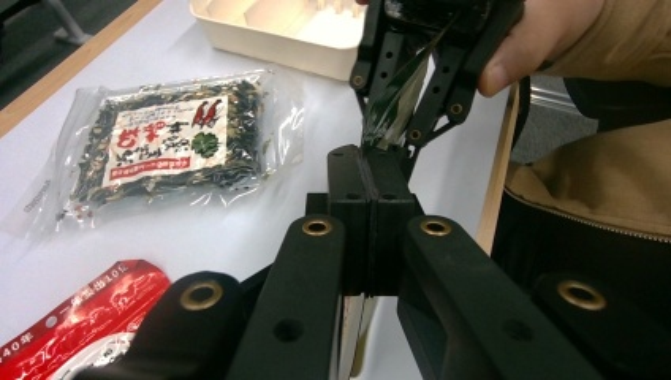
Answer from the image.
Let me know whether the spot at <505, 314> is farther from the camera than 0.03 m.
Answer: Yes.
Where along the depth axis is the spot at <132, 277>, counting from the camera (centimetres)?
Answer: 27.5 cm.
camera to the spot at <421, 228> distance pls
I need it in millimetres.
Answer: 77 mm.
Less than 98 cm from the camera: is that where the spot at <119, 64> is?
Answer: Yes.
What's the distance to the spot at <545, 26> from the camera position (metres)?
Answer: 0.171 m.
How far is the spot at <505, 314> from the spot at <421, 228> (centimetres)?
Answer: 2.7 cm.
